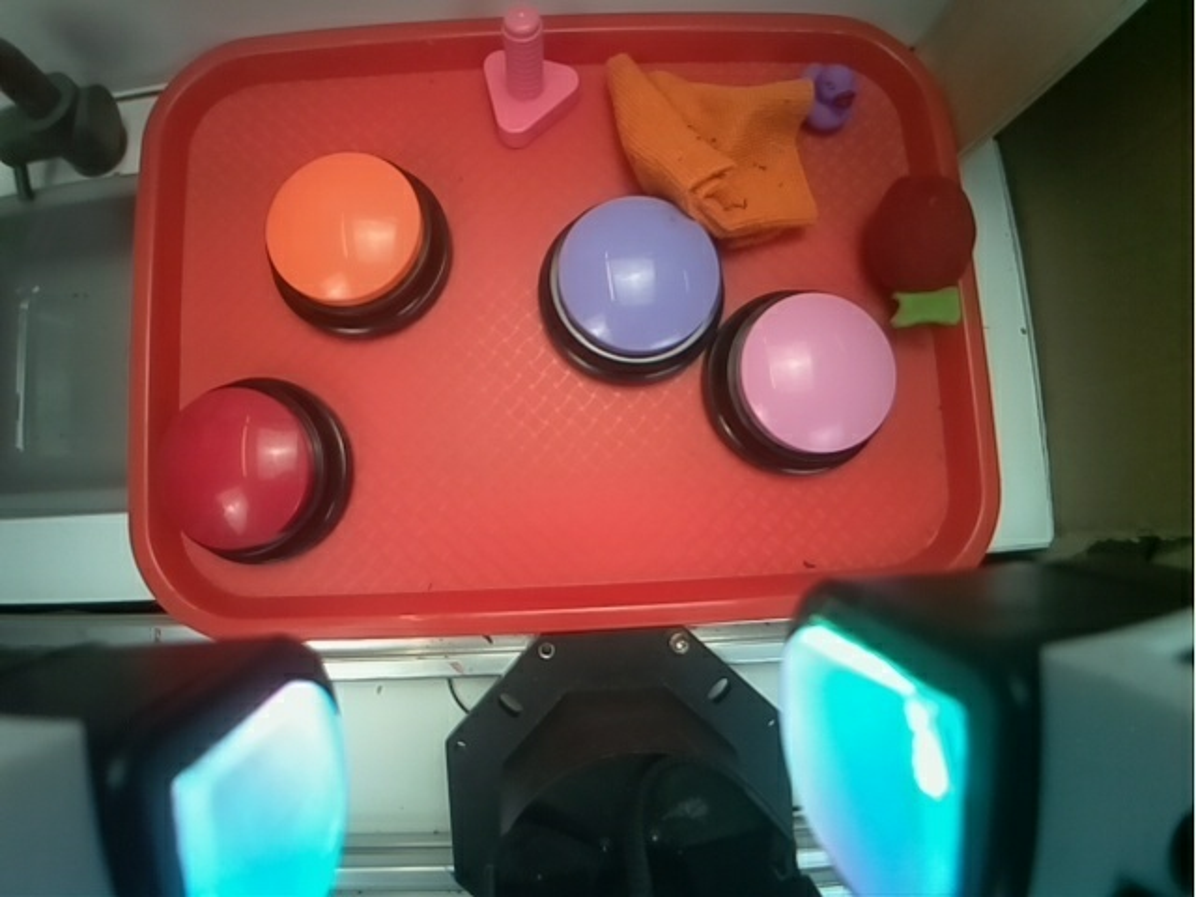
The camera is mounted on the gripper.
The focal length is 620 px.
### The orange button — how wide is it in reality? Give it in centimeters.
7.3

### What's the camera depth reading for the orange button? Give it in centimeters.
27.3

